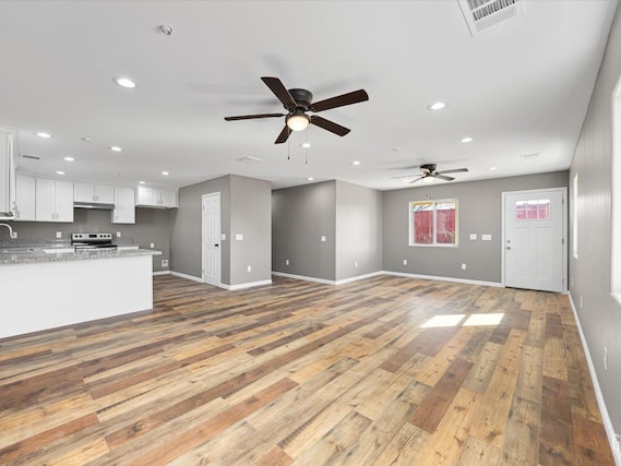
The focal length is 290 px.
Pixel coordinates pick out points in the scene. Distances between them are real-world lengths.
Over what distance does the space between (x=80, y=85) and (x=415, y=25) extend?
2.64m

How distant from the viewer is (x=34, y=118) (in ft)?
9.81

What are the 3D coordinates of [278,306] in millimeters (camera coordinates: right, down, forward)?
(-521, 1196, 4656)

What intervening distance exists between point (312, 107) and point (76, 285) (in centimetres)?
379

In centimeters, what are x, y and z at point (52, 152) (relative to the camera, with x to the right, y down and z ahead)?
(-389, -122, 423)

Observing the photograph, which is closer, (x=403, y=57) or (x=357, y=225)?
(x=403, y=57)

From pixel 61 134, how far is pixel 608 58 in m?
5.28

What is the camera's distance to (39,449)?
158cm

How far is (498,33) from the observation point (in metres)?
1.79

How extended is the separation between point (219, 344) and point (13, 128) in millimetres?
3452

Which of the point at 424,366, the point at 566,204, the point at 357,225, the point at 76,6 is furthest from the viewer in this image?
the point at 357,225

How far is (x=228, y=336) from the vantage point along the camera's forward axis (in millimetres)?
3296

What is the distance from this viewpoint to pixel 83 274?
3.75 metres

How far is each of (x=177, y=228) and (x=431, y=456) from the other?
7783 mm

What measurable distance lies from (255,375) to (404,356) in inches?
56.8

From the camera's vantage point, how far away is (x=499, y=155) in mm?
4578

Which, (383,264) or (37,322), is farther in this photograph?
(383,264)

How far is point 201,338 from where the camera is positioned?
323 cm

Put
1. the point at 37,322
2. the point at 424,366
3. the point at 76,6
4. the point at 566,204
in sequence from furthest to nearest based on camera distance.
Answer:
the point at 566,204
the point at 37,322
the point at 424,366
the point at 76,6

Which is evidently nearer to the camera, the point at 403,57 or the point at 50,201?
the point at 403,57

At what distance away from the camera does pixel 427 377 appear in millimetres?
2417

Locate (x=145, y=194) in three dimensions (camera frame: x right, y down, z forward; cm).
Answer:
(-428, -99, 731)

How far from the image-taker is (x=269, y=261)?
6687mm
